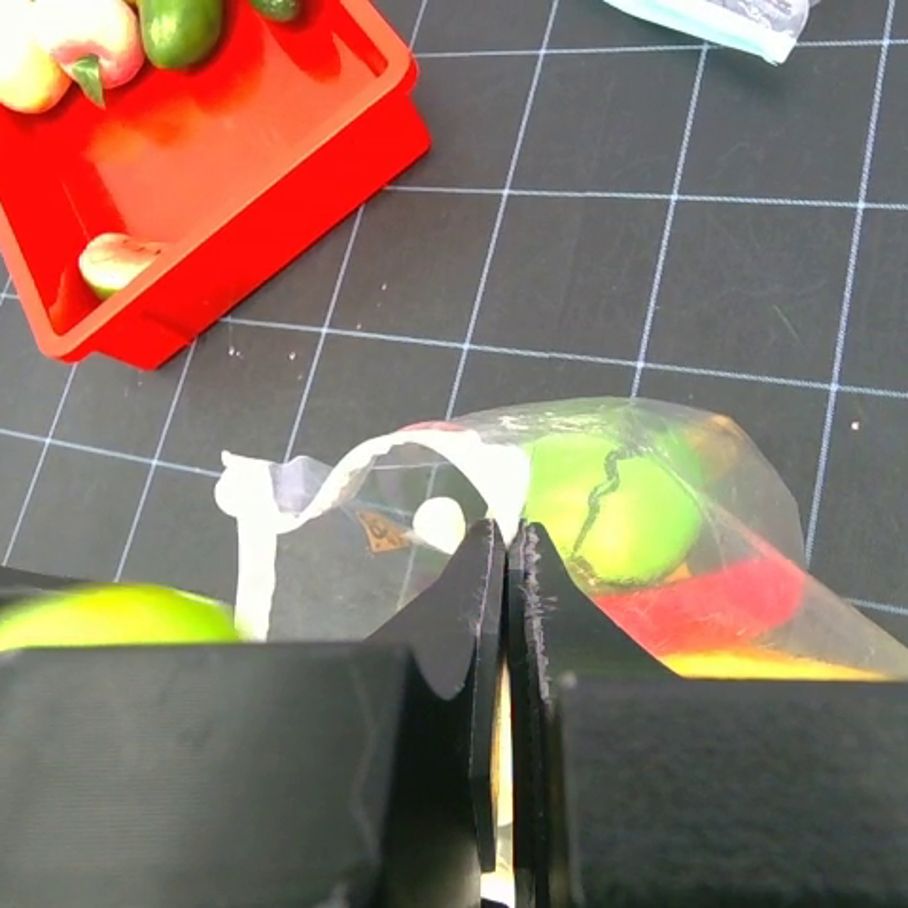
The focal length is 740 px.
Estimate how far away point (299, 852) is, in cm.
2.9
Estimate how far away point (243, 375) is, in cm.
50.3
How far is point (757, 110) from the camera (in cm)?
44.2
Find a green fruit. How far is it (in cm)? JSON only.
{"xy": [174, 48], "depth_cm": 55.2}
